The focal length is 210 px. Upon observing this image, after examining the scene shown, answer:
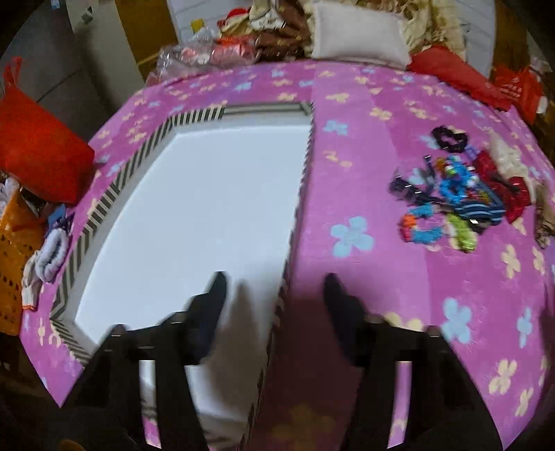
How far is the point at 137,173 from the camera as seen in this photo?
0.227 metres

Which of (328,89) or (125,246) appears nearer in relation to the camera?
(125,246)

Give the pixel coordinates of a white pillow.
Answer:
(357,31)

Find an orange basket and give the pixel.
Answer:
(13, 263)

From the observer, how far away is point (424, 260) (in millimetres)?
139

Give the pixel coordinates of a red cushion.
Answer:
(454, 72)

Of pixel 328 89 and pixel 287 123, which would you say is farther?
pixel 328 89

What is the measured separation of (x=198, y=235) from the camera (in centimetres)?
17.7

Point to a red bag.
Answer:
[37, 146]

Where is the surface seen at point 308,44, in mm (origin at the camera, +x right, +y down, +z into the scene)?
(132, -702, 592)

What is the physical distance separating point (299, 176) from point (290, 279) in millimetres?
100

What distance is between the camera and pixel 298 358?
0.118m

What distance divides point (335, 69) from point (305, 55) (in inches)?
13.16

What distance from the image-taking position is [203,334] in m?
0.075

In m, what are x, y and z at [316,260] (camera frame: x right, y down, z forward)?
(0.031, 0.025, 0.155)

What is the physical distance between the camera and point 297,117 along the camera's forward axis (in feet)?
0.771

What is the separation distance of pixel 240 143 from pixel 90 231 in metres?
0.205

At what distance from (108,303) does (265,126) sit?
271 mm

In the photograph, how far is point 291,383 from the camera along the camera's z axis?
109 millimetres

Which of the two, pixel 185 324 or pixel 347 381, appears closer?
pixel 185 324

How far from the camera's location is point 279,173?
0.205 m

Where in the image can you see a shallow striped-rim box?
(86, 226)
